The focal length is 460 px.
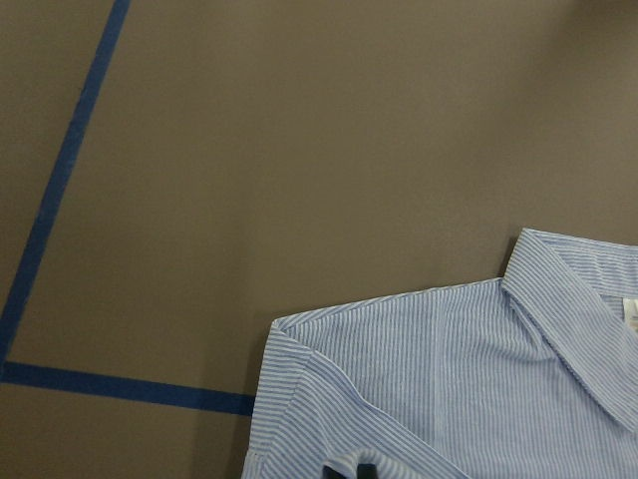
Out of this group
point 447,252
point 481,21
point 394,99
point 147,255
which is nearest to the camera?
point 147,255

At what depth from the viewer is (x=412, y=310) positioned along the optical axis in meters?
0.264

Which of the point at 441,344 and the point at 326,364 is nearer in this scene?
the point at 326,364

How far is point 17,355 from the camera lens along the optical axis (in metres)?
0.228

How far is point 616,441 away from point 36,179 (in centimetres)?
35.8

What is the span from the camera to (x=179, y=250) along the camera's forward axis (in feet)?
0.843

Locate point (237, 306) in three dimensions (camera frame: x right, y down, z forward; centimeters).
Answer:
(-4.5, 3.5, 25.3)

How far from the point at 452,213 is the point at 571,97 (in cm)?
13.9

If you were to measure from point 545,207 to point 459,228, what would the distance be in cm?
6.5

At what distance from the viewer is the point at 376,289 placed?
0.268m

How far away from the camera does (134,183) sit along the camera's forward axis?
0.867 feet

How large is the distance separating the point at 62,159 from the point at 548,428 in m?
0.312

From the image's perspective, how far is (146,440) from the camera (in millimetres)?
226

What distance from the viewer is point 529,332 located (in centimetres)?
27.1

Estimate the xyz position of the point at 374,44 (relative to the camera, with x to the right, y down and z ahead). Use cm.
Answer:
(3.8, -13.7, 32.2)

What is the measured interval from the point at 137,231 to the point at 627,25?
15.90 inches

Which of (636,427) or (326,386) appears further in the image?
(636,427)

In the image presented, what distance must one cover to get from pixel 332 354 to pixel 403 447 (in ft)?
0.189

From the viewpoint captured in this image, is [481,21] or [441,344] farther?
[481,21]

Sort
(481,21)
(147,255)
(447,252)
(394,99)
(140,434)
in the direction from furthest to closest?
(481,21), (394,99), (447,252), (147,255), (140,434)

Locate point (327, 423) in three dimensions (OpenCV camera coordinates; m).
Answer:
(0.004, 0.089, 0.229)

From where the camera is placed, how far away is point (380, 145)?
11.73 inches

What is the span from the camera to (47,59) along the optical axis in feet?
0.922
